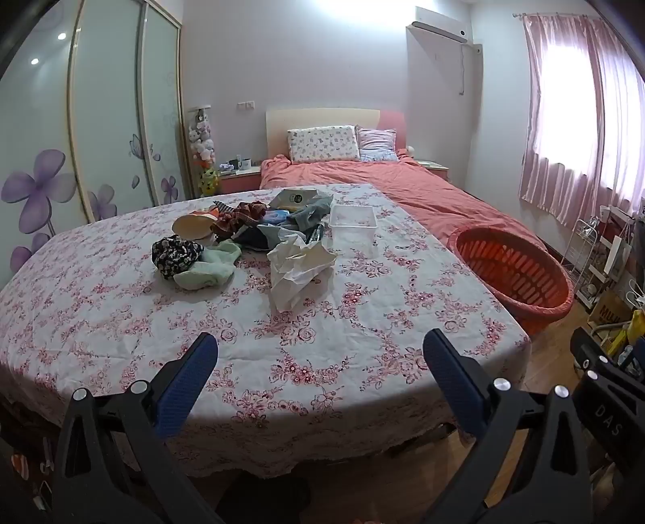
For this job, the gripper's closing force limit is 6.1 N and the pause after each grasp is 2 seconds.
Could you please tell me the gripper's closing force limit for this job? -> 6.1 N
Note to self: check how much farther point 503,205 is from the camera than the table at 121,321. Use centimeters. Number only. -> 211.8
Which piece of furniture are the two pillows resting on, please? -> The bed
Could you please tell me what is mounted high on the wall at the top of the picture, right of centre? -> An air conditioner
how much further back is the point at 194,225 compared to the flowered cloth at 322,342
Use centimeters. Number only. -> 16.7
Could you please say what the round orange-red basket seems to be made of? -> It seems to be made of plastic.
